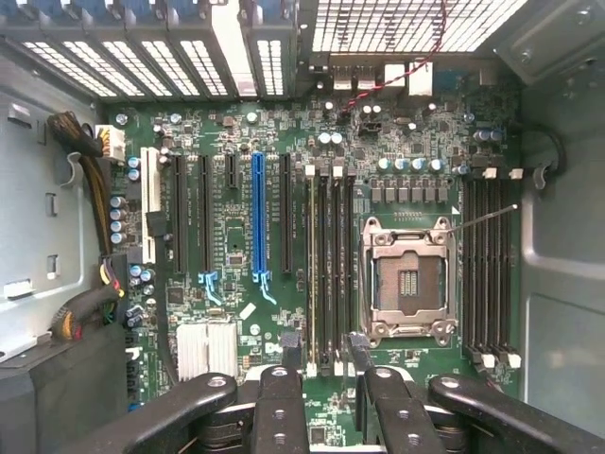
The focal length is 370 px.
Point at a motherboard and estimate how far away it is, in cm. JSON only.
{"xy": [314, 210], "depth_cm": 28.9}
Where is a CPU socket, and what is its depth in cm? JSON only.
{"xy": [406, 265], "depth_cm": 29.2}
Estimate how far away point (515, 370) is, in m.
0.301
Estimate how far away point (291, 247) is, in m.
0.290
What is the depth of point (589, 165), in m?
0.236
